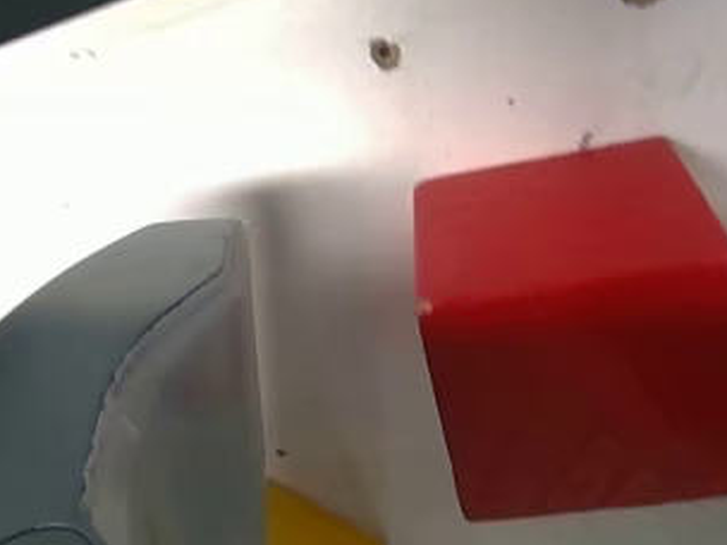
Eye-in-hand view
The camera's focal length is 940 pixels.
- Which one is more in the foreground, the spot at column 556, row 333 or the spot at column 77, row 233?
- the spot at column 556, row 333
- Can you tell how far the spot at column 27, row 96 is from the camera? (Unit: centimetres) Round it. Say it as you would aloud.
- fifteen centimetres
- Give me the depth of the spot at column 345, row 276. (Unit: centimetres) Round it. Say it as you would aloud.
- seventeen centimetres
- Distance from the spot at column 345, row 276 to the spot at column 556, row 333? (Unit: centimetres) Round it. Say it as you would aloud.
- five centimetres
